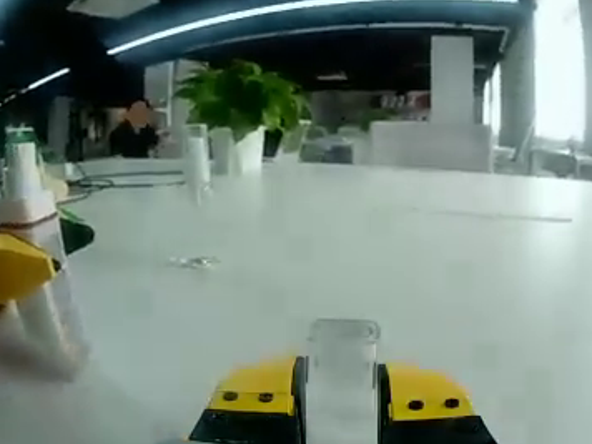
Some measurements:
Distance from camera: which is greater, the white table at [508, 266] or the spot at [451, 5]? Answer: spot at [451, 5]
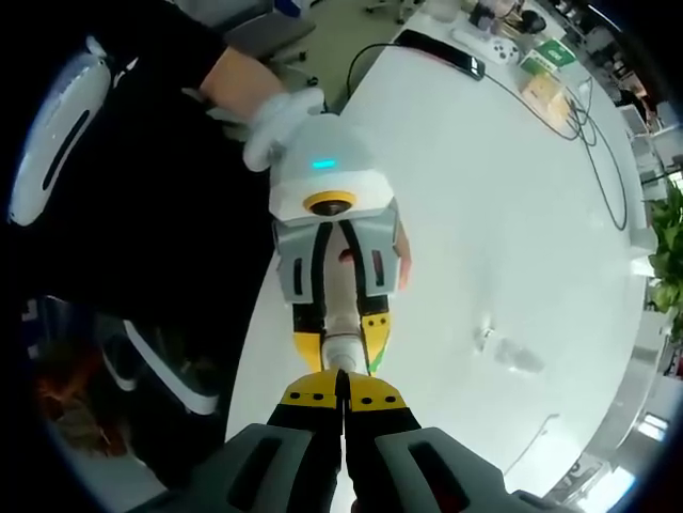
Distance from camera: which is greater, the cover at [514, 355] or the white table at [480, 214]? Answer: white table
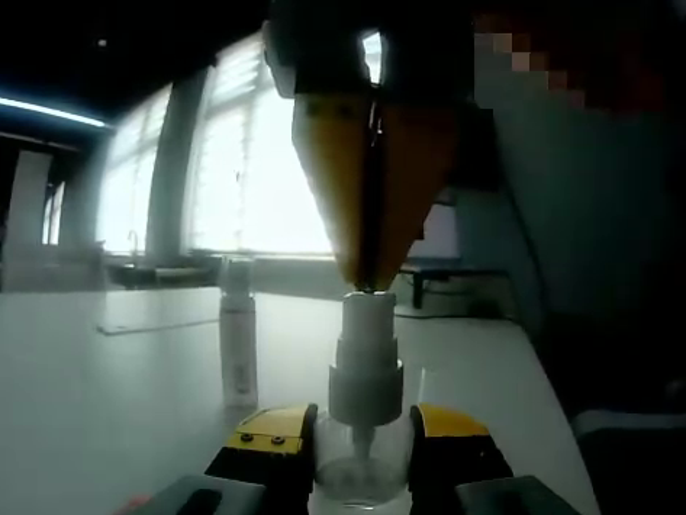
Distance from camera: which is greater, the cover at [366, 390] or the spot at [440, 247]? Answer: spot at [440, 247]
